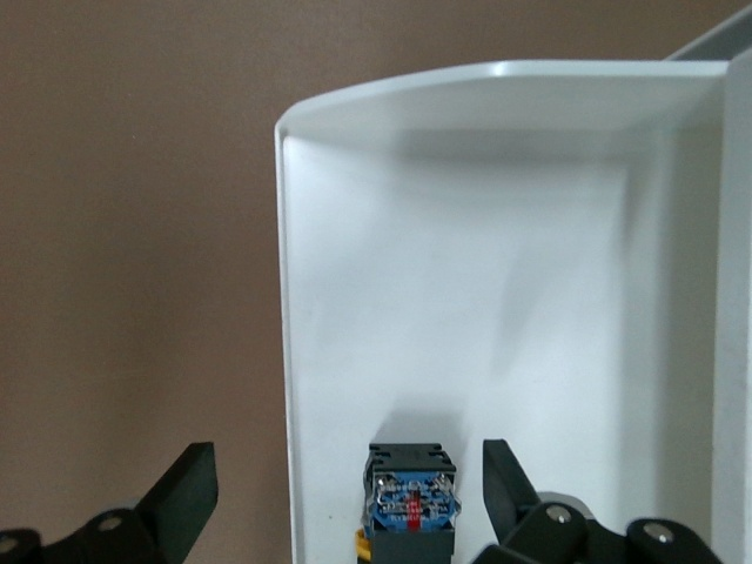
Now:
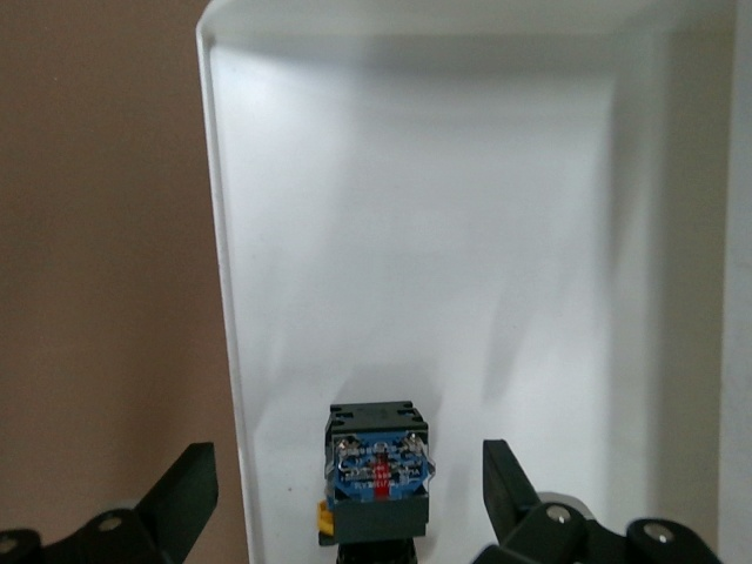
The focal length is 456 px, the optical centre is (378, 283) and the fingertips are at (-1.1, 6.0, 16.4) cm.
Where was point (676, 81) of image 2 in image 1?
[683, 167]
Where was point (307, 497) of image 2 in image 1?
[345, 525]
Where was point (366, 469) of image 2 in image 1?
[401, 504]
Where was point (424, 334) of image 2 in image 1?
[454, 384]
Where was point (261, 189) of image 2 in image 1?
[319, 257]
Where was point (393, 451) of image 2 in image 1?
[425, 489]
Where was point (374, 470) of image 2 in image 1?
[408, 505]
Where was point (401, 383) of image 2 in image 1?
[431, 427]
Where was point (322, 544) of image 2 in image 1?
out of view
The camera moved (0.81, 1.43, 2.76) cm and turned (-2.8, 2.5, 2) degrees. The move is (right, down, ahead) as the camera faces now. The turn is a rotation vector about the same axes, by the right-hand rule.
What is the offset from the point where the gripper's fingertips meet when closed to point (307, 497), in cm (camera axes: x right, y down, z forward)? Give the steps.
In image 1: (345, 525)
Lens distortion: small
With the camera's turn undone = (345, 525) rotated by (2.8, -2.5, -2) degrees = (334, 499)
Parallax in x = 334 − 307 = 27 px
Pixels from centre = 334 − 378 = -44 px
Depth = (focal length × move right − pixels from centre × move ahead) / parallax = (456 × 0.81 − (-44) × 2.76) / 27 = (369.36 − (-121.44)) / 27 = 490.8 / 27 = 18.2 cm
Right of the camera = (x − centre x) × depth / focal length = (307 − 378) × 18.2 / 456 = -2.8 cm
Down from the camera = (y − centre y) × depth / focal length = (497 − 283) × 18.2 / 456 = 8.5 cm
Offset = (right, down, depth) − fingertips = (-2.8, 8.5, 18.2) − (-1.1, 6.0, 16.4) = (-1.7, 2.5, 1.8) cm
Would closing now pinch that exact spot? no
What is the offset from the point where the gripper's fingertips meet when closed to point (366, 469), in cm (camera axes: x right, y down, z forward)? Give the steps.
In image 1: (401, 504)
Lens distortion: small
With the camera's turn undone = (401, 504) rotated by (2.8, -2.5, -2) degrees = (388, 476)
Parallax in x = 388 − 366 = 22 px
Pixels from centre = 388 − 378 = 10 px
Depth = (focal length × move right − pixels from centre × move ahead) / parallax = (456 × 0.81 − 10 × 2.76) / 22 = (369.36 − 27.6) / 22 = 341.76 / 22 = 15.5 cm
Right of the camera = (x − centre x) × depth / focal length = (366 − 378) × 15.5 / 456 = -0.4 cm
Down from the camera = (y − centre y) × depth / focal length = (469 − 283) × 15.5 / 456 = 6.3 cm
Offset = (right, down, depth) − fingertips = (-0.4, 6.3, 15.5) − (-1.1, 6.0, 16.4) = (0.7, 0.3, -0.9) cm
Would closing now pinch that exact spot? yes
